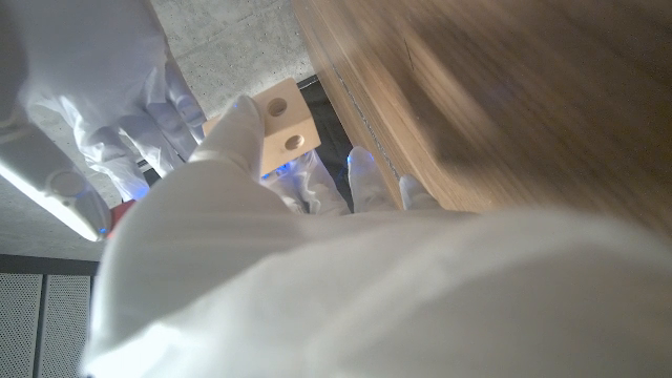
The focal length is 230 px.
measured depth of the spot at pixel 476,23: 4 inches
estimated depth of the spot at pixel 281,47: 30 inches
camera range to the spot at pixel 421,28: 6 inches
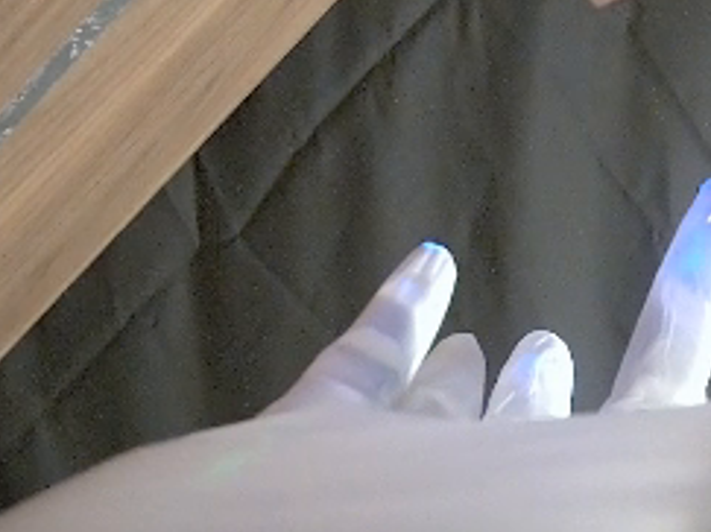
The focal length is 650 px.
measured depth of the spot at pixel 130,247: 25 inches
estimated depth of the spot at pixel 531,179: 24 inches
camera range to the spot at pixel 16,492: 26 inches
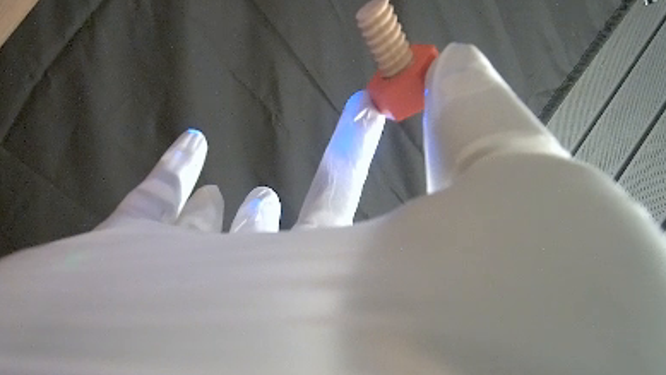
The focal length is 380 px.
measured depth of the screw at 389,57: 5 inches
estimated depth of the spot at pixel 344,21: 26 inches
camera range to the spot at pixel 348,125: 6 inches
